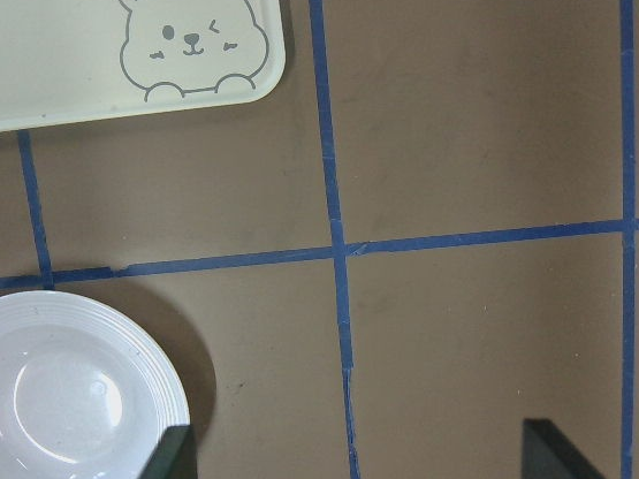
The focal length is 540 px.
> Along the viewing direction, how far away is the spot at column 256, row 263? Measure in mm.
447 millimetres.
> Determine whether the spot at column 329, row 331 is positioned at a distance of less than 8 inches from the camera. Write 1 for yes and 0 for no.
0
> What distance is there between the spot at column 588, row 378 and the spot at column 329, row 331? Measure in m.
0.227 metres.
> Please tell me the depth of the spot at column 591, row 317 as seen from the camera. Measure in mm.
452 millimetres.
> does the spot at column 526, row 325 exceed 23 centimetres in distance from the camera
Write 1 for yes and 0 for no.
1
